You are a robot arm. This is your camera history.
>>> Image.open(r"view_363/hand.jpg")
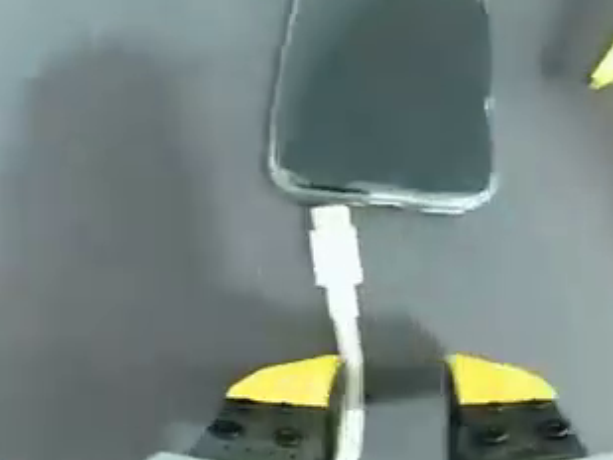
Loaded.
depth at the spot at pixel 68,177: 5 inches
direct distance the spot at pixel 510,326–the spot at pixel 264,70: 5 inches
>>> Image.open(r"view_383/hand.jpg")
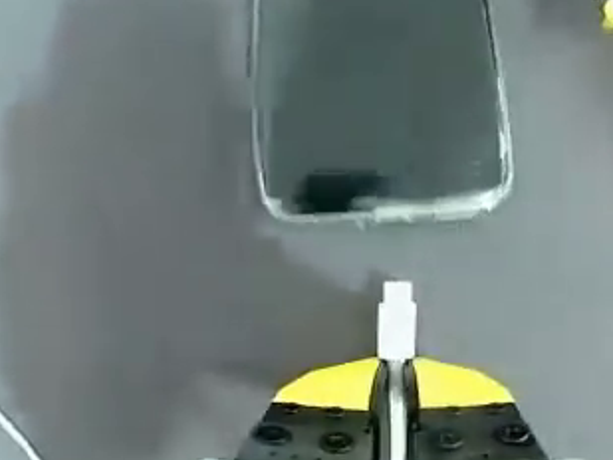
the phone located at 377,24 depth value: 5 inches
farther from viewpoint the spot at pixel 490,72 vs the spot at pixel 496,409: the spot at pixel 490,72
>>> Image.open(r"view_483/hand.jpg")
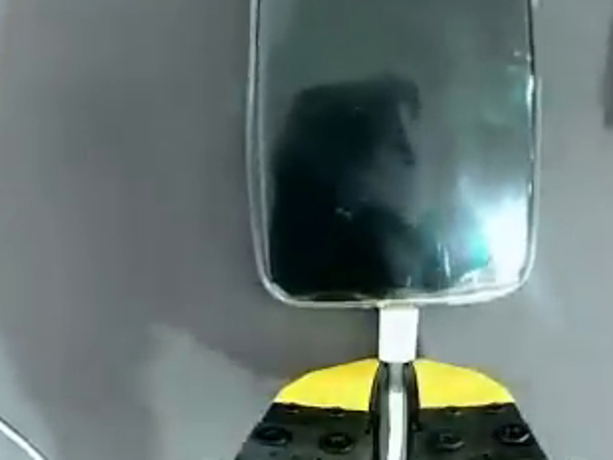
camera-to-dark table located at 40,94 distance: 4 inches
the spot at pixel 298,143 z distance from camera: 4 inches
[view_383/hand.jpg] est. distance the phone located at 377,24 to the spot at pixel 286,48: 1 inch
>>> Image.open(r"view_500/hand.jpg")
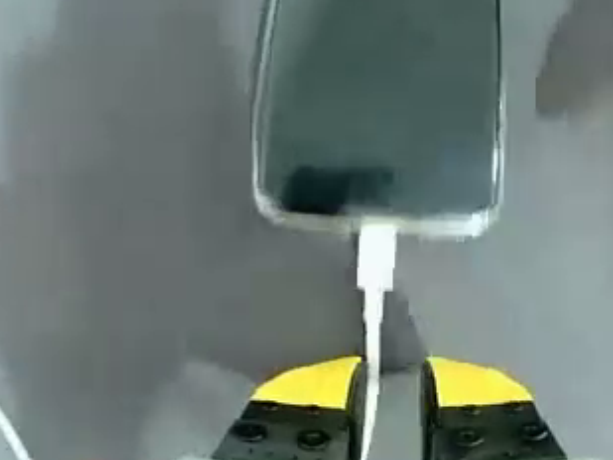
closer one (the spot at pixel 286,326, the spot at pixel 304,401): the spot at pixel 304,401
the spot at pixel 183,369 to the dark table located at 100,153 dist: 3 inches
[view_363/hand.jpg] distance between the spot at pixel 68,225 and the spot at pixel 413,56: 5 inches
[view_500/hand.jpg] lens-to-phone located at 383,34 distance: 5 inches
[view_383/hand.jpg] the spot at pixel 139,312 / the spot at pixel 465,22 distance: 6 inches
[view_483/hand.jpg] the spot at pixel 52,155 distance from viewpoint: 5 inches
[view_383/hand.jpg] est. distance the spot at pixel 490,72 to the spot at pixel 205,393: 6 inches
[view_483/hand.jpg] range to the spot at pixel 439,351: 5 inches
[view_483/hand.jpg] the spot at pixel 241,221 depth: 5 inches
